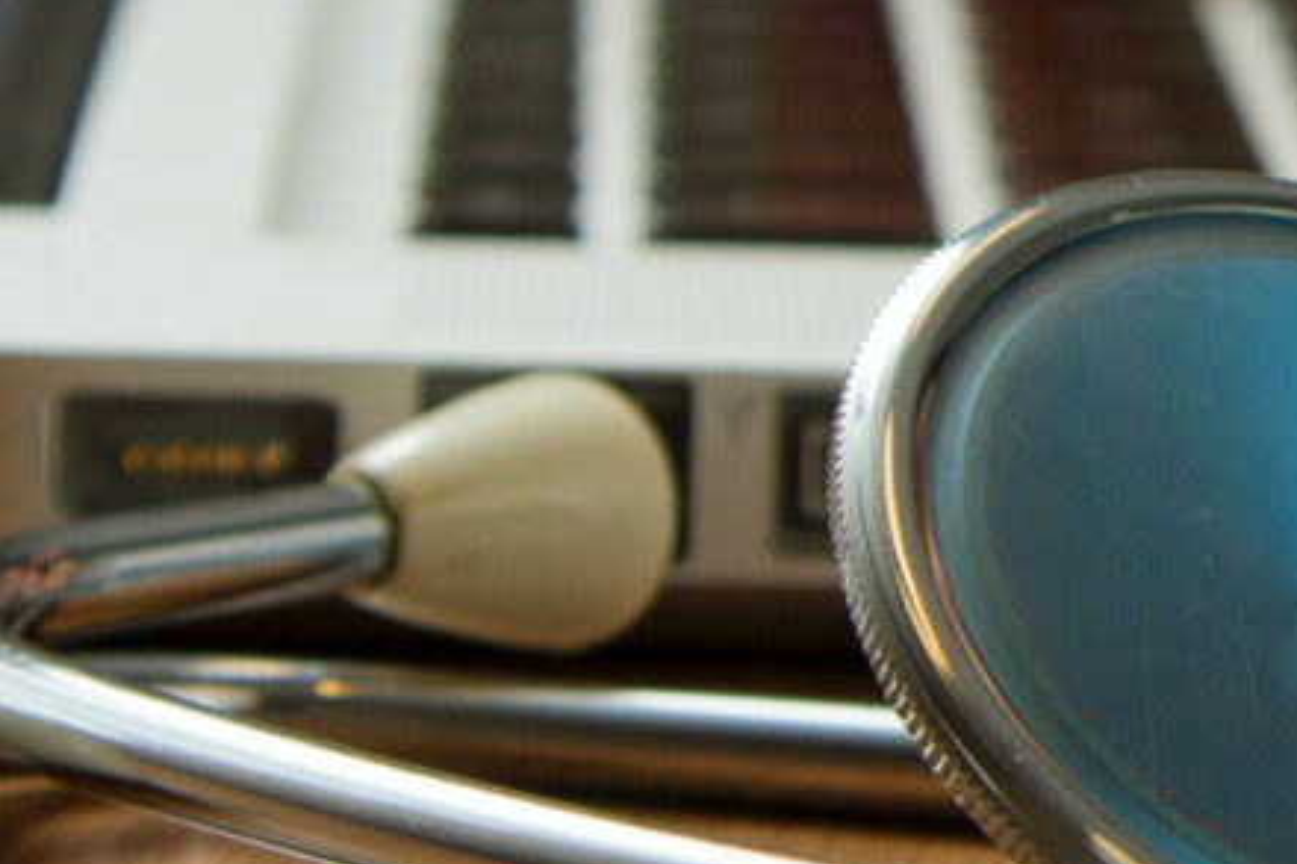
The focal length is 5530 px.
will need to grip the white ear tip at (526, 511), how wide is it -> About 1.2 cm, judging by the image.
Depth reading at the white ear tip at (526, 511)? -> The white ear tip at (526, 511) sits about 24.1 cm away.
